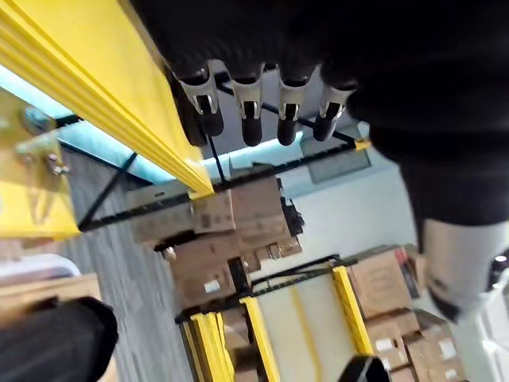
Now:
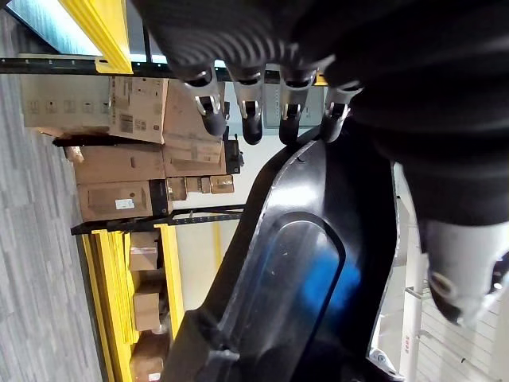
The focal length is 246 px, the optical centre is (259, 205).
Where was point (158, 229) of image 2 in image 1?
[244, 304]
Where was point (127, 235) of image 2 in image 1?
[219, 315]
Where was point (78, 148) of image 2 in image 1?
[171, 248]
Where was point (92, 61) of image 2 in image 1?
[186, 195]
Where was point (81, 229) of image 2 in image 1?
[182, 317]
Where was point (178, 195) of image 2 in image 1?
[253, 266]
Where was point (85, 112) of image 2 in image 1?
[175, 221]
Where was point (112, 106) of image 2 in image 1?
[194, 211]
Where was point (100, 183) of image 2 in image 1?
[190, 272]
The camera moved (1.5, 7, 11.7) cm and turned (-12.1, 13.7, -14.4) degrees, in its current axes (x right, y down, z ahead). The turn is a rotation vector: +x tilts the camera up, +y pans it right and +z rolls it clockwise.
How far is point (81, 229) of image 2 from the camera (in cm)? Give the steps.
In image 1: (182, 317)
Lens distortion: small
Without the rotation = (182, 317) rotated by (12.1, -13.7, 14.4) degrees = (97, 238)
Parallax in x = 97 - 81 = 16 px
Pixels from centre = 97 - 259 = -162 px
Depth = (focal length * move right - pixels from centre * move ahead) / parallax = (246 * 1.5 - (-162) * 11.7) / 16 = (369 - (-1895.4)) / 16 = 2264.4 / 16 = 141.5 cm
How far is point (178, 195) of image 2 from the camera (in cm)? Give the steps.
In image 1: (253, 266)
Lens distortion: small
Without the rotation = (253, 266) rotated by (12.1, -13.7, 14.4) degrees = (185, 204)
Parallax in y = 204 - 195 = 9 px, too small to triangulate
Depth ~ 175.3 cm
